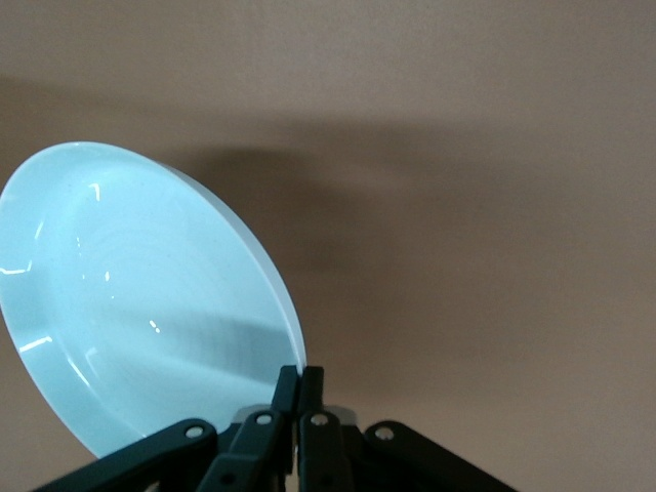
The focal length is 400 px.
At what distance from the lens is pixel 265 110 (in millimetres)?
308

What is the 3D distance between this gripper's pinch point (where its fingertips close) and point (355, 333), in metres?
0.23

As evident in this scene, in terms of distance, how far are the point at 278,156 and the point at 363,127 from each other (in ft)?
0.24

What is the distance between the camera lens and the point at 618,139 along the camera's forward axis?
0.31 metres

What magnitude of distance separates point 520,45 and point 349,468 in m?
0.31

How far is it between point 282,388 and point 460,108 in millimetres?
255

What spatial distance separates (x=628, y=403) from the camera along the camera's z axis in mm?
410

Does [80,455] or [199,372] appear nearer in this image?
[199,372]

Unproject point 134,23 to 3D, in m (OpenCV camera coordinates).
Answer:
(-0.143, -0.164, 0.287)

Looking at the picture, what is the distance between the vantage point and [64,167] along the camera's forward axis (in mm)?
151

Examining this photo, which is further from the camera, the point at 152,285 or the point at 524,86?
the point at 524,86

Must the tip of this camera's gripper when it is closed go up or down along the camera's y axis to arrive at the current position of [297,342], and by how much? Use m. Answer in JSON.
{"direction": "up", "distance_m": 0.024}

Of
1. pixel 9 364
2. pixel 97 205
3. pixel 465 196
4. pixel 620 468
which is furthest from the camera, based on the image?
pixel 620 468

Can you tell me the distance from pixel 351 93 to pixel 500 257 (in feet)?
0.63

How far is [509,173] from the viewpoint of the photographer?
12.62 inches

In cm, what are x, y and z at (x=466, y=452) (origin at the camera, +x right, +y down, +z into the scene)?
(15.4, 23.2, 44.5)

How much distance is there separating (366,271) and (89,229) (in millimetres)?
235

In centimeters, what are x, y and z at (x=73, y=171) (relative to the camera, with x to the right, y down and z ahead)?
(-10.1, -3.0, 15.5)

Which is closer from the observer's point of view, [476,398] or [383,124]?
[383,124]

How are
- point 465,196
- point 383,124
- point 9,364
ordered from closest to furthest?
1. point 383,124
2. point 465,196
3. point 9,364

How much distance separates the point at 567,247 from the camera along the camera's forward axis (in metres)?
0.34

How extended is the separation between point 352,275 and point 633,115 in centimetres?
25.4

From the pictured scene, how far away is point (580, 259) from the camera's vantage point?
348 millimetres

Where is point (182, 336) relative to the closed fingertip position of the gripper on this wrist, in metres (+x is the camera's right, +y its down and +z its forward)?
(-0.056, -0.020, 0.015)

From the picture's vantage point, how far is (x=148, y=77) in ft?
0.99

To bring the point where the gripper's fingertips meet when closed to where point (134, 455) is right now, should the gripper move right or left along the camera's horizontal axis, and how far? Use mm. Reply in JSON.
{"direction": "left", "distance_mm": 40}

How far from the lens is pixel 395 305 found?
1.222ft
